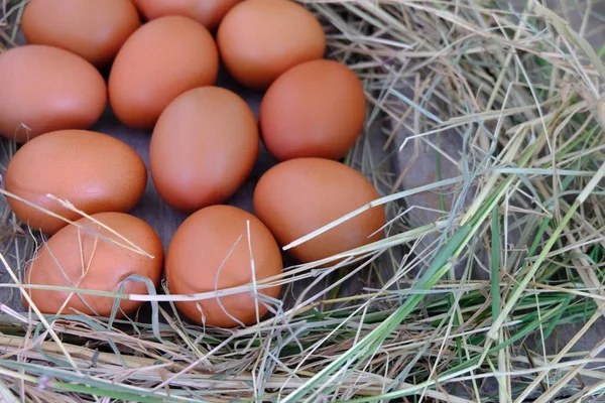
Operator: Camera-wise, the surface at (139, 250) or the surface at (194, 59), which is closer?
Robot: surface at (139, 250)
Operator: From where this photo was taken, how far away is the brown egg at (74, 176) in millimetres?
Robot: 342
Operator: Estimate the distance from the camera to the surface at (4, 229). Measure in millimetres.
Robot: 364
